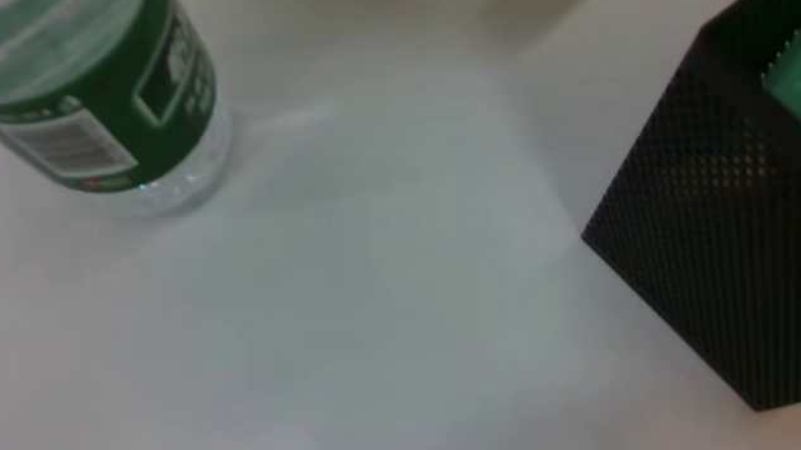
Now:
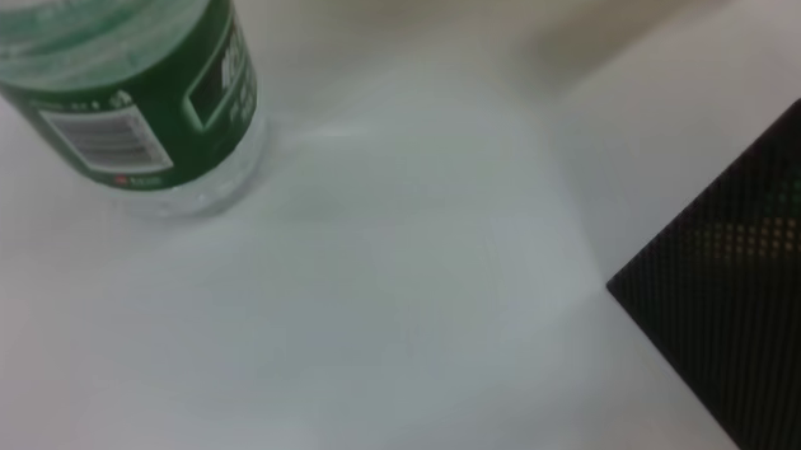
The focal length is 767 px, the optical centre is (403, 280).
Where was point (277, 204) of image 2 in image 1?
[252, 191]
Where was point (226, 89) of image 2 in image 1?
[178, 83]
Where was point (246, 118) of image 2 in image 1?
[205, 110]
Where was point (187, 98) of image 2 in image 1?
[137, 96]
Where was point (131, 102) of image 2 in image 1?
[80, 105]
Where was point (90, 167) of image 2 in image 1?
[60, 174]
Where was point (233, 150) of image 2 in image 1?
[197, 143]
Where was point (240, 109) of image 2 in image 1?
[198, 102]
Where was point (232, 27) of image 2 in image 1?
[174, 23]
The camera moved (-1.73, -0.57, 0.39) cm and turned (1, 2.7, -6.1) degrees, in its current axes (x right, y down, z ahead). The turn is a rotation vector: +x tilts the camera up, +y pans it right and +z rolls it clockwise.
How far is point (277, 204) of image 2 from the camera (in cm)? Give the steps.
Match in image 1: (252, 191)
Lens distortion: small
Corrected for the turn = (252, 191) rotated by (-1, -2.7, 6.1) degrees = (224, 186)
Shift in x = 224 - 277 = -53 px
Pixels from centre = 224 - 403 = -179 px
Depth = (focal length * move right - pixels from centre * move ahead) / shift = (767 * (-1.73) - (-179) * 0.39) / (-53) = (-1326.91 - (-69.81)) / (-53) = -1257.1 / (-53) = 23.7 cm
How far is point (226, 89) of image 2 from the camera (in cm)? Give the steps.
Match in image 1: (178, 83)
Lens distortion: small
Corrected for the turn = (178, 83) rotated by (-1, -2.7, 6.1) degrees = (161, 70)
Shift in x = 161 - 226 = -65 px
Pixels from centre = 161 - 403 = -242 px
Depth = (focal length * move right - pixels from centre * move ahead) / shift = (767 * (-1.73) - (-242) * 0.39) / (-65) = (-1326.91 - (-94.38)) / (-65) = -1232.53 / (-65) = 19.0 cm
